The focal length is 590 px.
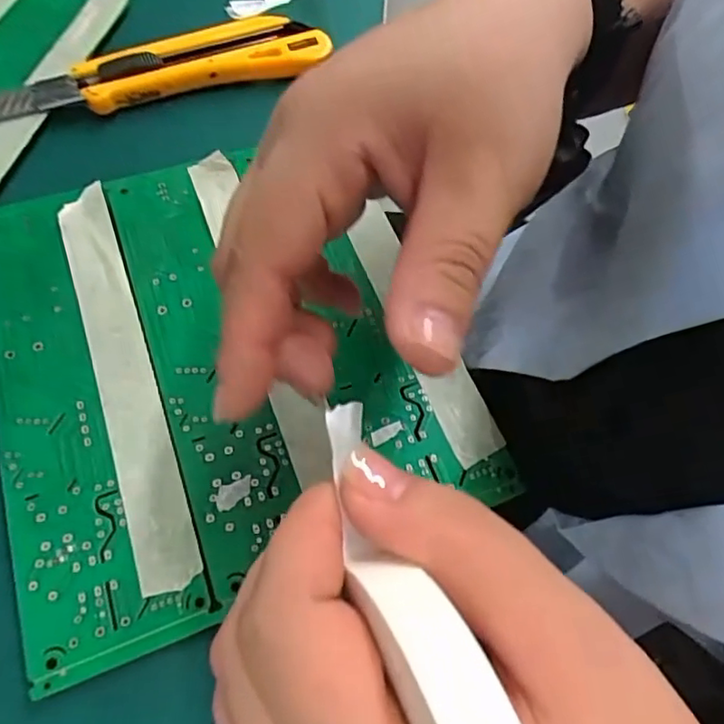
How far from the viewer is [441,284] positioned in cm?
13.6

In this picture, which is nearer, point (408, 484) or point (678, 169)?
point (408, 484)

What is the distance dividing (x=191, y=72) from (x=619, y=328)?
25.1 cm

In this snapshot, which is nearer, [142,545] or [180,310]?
[142,545]

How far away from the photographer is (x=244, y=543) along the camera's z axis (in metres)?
0.208

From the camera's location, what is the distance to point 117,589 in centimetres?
20.1

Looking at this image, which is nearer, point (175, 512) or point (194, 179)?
point (175, 512)

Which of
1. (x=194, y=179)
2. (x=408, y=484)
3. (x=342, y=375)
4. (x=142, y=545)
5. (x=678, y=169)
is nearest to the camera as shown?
(x=408, y=484)

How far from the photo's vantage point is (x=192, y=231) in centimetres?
26.3

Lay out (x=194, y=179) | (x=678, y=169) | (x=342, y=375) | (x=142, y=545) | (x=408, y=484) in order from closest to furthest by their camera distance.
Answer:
1. (x=408, y=484)
2. (x=678, y=169)
3. (x=142, y=545)
4. (x=342, y=375)
5. (x=194, y=179)

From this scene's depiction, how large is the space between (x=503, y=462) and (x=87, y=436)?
15.4 cm

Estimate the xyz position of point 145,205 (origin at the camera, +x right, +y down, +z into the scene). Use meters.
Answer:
(-0.097, -0.070, 0.268)

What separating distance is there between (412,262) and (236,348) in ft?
0.158

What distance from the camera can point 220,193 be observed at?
275 millimetres

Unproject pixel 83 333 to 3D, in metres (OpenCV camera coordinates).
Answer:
(-0.110, -0.012, 0.239)

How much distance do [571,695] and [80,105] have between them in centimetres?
32.0

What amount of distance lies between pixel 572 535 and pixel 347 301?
4.12 inches

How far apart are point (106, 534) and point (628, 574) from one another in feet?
0.541

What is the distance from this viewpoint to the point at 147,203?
26.9 cm

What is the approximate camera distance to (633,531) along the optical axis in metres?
0.157

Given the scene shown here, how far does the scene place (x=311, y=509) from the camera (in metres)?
0.128

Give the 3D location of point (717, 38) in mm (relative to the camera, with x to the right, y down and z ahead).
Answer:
(91, -83, 146)

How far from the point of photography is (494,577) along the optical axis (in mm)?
115
